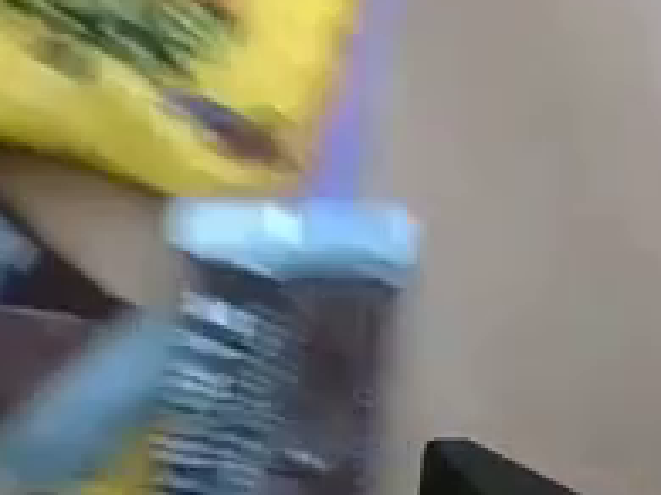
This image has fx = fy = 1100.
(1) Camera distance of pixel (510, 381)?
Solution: 151 mm
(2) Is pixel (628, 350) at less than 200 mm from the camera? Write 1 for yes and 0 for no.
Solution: 1
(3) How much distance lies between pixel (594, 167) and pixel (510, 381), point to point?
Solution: 32 mm
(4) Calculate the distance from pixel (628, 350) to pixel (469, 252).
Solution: 24 mm
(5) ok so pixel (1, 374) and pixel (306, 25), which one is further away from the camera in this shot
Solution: pixel (306, 25)
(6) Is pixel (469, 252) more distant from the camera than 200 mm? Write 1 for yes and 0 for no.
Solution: 0
